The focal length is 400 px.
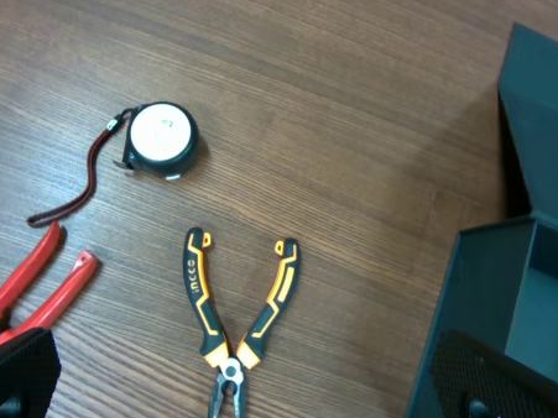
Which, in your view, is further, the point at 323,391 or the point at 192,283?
the point at 323,391

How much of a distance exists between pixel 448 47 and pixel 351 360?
0.315m

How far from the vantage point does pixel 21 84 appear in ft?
1.024

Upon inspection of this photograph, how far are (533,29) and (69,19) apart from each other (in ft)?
1.516

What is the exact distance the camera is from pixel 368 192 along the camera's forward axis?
36.0cm

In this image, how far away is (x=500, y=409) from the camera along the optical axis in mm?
76

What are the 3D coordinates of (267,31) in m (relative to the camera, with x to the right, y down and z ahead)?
(-0.011, -0.165, 0.371)

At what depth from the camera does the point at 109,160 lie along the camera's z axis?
31.6 cm

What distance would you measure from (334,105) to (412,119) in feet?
0.251

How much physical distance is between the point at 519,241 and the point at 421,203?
88 mm

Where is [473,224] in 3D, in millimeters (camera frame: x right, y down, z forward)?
(175, 14, 377)

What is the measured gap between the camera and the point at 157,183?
32.1 cm

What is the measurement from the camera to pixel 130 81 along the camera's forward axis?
1.092 feet

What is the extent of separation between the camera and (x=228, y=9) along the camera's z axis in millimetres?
366

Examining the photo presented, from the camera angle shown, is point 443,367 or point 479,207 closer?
point 443,367

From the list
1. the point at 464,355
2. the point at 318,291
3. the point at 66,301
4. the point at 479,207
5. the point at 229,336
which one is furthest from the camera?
the point at 479,207

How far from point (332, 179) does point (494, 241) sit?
135 millimetres

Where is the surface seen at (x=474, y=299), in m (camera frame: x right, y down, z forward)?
(0.148, 0.069, 0.317)

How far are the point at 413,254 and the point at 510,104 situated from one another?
174mm

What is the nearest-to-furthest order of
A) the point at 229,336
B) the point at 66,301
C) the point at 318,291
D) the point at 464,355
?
the point at 464,355 → the point at 66,301 → the point at 229,336 → the point at 318,291

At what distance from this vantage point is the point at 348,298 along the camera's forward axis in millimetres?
338

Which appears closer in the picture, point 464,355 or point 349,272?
point 464,355

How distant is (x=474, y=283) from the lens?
325mm
